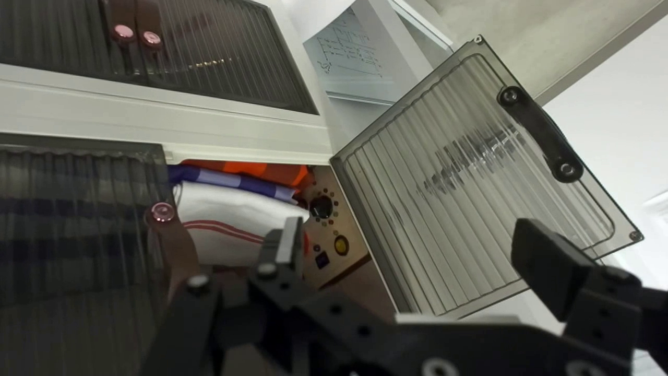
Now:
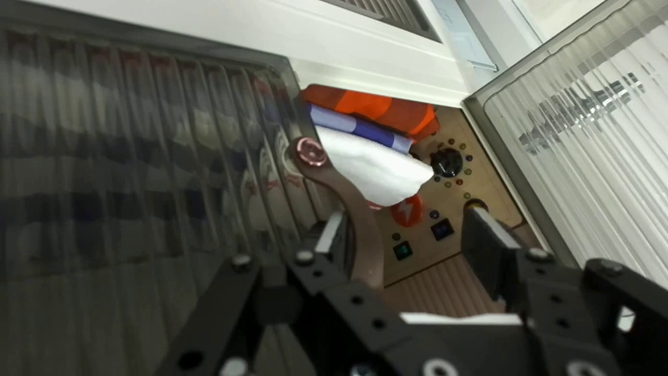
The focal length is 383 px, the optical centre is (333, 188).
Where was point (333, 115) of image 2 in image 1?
[220, 175]
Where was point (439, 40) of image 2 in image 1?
[317, 113]
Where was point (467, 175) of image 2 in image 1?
[335, 217]
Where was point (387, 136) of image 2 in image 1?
[270, 188]
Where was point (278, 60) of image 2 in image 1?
[151, 147]
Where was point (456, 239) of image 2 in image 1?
[332, 268]
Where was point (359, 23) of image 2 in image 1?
[235, 108]
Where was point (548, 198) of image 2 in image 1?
[382, 235]
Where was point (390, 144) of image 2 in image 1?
[272, 194]
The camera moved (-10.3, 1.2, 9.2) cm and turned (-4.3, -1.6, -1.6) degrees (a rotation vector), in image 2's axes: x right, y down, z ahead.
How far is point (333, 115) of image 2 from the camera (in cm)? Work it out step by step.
Same point in image 1: (220, 175)
Lens distortion: small
Corrected for the turn = (220, 175) rotated by (4.3, 1.6, 1.6) degrees = (232, 143)
Parallax in x = 232 - 333 = -101 px
Pixels from centre = 232 - 333 = -101 px
Depth = (focal length × move right - pixels from centre × move ahead) / parallax = (383 × (-10.3) - (-101) × 9.2) / (-101) = (-3944.9 - (-929.2)) / (-101) = -3015.7 / (-101) = 29.9 cm
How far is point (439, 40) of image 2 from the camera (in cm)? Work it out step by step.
Same point in image 1: (317, 113)
Lens distortion: small
Corrected for the turn = (317, 113) rotated by (4.3, 1.6, 1.6) degrees = (330, 82)
Parallax in x = 330 - 439 = -109 px
Pixels from centre = 330 - 333 = -3 px
Depth = (focal length × move right - pixels from centre × move ahead) / parallax = (383 × (-10.3) - (-3) × 9.2) / (-109) = (-3944.9 - (-27.6)) / (-109) = -3917.3 / (-109) = 35.9 cm
